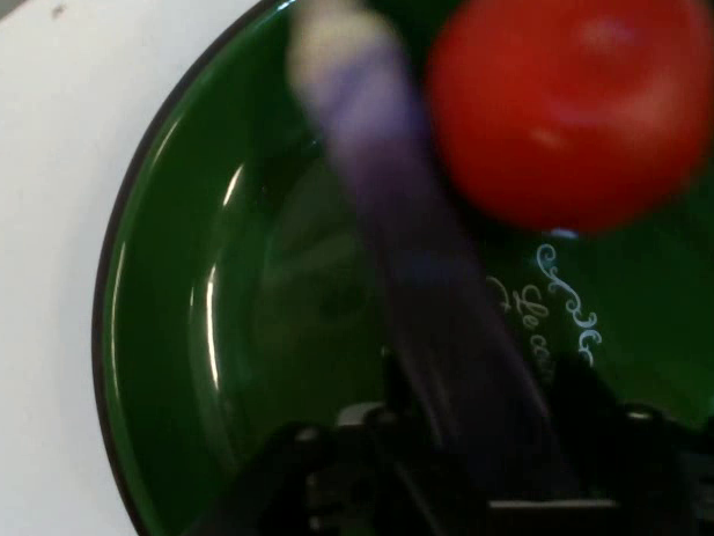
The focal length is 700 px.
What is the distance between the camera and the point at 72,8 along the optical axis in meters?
0.246

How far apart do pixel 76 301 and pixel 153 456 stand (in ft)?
0.210

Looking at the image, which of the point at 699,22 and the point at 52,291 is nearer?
the point at 699,22

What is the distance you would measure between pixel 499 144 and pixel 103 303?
119 mm

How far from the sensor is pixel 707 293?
208 mm

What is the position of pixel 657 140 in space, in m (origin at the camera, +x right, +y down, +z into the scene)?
(0.066, -0.028, 0.154)

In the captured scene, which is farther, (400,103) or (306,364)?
(306,364)

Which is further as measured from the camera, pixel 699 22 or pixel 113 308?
pixel 113 308

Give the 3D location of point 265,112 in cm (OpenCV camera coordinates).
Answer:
(-2.8, -4.8, 21.8)

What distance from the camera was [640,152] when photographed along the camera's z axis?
155 millimetres

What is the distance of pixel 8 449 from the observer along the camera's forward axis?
0.755 ft

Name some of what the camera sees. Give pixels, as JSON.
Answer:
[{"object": "purple stick", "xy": [414, 246]}]

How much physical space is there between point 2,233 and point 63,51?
0.066 m

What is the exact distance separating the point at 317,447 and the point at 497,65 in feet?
0.310

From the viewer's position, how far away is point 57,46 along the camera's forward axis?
9.65 inches

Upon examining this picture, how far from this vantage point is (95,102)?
241mm

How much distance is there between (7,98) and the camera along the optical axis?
9.64 inches

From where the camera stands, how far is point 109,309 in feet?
0.662
